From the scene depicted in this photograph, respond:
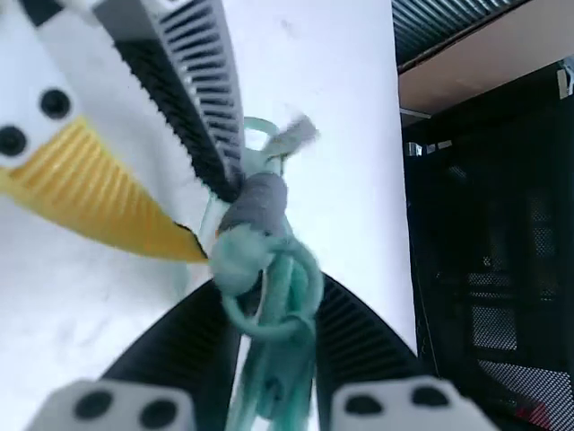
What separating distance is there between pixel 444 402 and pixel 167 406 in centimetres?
5.1

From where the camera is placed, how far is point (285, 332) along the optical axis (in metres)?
0.108

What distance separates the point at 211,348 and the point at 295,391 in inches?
1.12

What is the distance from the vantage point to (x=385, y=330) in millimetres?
98

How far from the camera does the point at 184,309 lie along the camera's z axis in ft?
0.357

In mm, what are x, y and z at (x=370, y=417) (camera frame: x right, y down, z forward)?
(16, 38, 74)

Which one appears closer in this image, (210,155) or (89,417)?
(89,417)

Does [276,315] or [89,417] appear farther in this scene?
[276,315]

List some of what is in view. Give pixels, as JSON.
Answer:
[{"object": "teal cord", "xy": [280, 359]}]

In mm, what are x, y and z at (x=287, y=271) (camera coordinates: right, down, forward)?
(2, 17, 113)

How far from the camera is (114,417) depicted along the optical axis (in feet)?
0.227

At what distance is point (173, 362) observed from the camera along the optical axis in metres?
0.088

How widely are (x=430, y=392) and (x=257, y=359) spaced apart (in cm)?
4.9

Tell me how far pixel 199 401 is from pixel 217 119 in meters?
0.068

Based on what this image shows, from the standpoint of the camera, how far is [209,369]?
0.289 feet

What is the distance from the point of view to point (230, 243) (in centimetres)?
10.4

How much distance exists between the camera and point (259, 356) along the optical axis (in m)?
0.112
